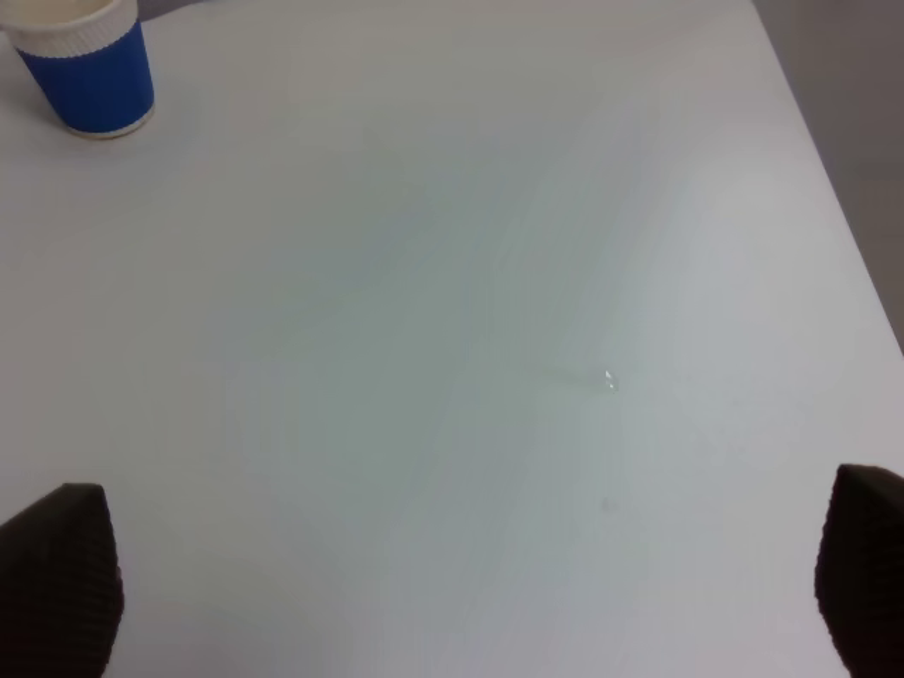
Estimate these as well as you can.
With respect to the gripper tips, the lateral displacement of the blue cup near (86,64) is 0.20 m left.
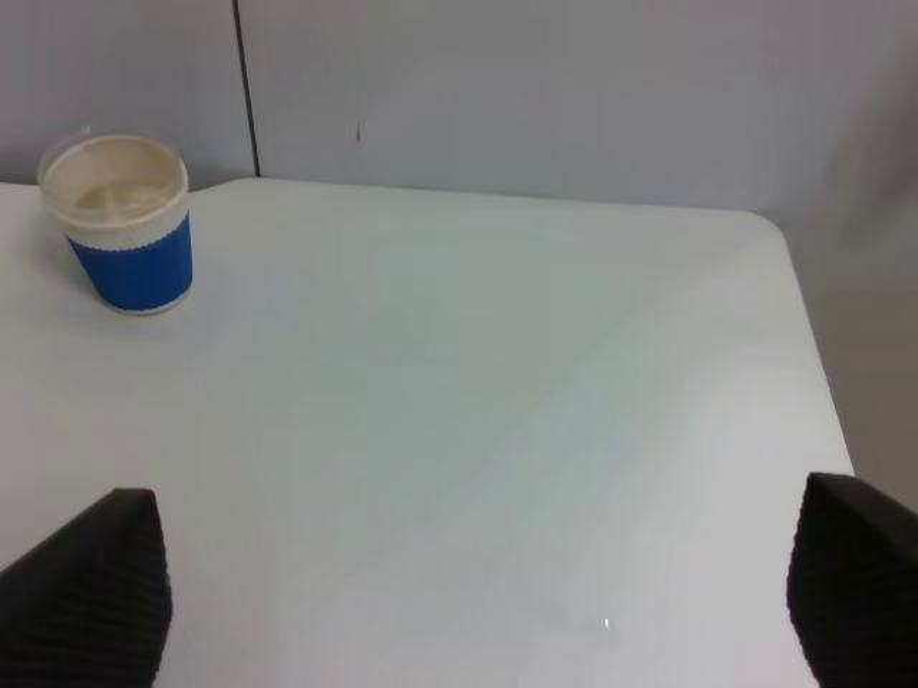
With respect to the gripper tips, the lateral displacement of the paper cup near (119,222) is 0.18 m left.
